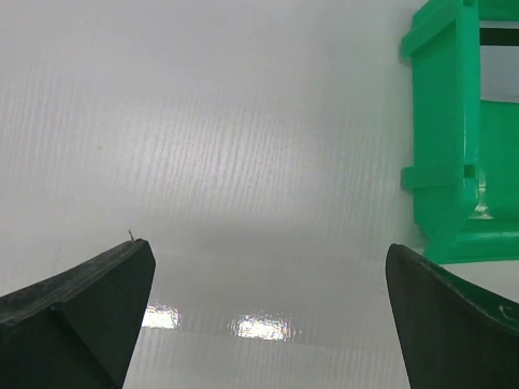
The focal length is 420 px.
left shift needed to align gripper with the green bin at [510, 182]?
no
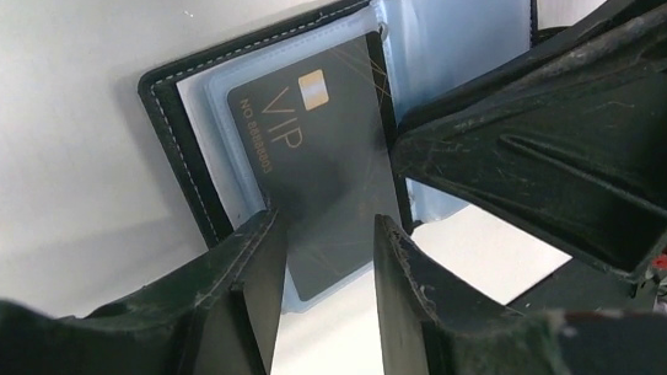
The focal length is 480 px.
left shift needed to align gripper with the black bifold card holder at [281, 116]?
yes
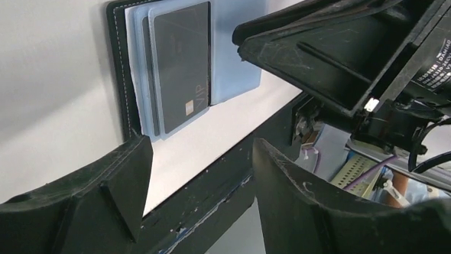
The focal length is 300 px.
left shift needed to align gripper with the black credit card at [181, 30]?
yes
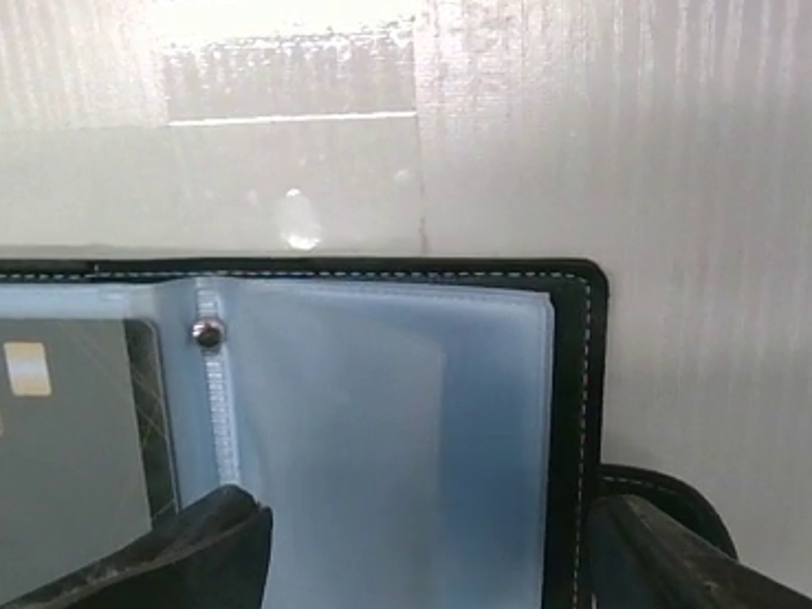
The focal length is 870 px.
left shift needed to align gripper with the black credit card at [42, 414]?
yes
